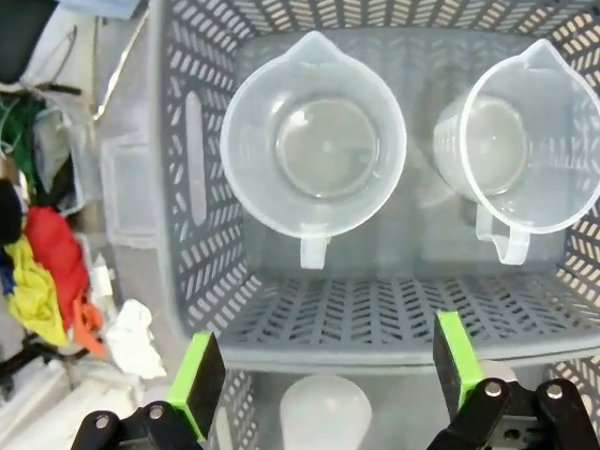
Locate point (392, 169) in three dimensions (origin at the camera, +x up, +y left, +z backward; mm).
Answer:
(28, -48, -196)

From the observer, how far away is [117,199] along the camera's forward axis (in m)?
1.294

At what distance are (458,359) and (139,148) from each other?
132.4cm

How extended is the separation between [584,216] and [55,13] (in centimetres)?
188.6

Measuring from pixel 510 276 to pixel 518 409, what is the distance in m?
0.235

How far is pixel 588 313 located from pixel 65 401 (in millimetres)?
1725

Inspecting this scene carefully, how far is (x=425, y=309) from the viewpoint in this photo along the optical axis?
248 mm

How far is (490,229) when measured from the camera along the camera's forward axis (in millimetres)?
255

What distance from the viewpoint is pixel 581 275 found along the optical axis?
0.253m

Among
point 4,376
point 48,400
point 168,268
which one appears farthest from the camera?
point 48,400

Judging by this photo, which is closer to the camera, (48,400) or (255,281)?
(255,281)

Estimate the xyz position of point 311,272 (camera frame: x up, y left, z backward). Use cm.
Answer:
(-3.9, -0.9, -31.9)

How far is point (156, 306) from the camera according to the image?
1347 mm

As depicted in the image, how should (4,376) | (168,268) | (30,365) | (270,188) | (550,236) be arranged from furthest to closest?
(30,365) > (4,376) > (550,236) > (270,188) > (168,268)

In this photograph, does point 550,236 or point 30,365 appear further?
point 30,365

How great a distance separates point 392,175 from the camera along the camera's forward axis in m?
0.190

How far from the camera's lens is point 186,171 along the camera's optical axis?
22.6cm

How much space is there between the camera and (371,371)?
198 millimetres

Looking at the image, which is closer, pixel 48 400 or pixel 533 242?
pixel 533 242

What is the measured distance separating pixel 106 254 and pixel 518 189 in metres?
1.361

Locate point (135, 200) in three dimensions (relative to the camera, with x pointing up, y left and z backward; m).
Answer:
(0.085, 0.576, -1.283)

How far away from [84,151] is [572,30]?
1401 millimetres

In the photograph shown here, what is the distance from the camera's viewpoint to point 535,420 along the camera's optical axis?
0.080 metres
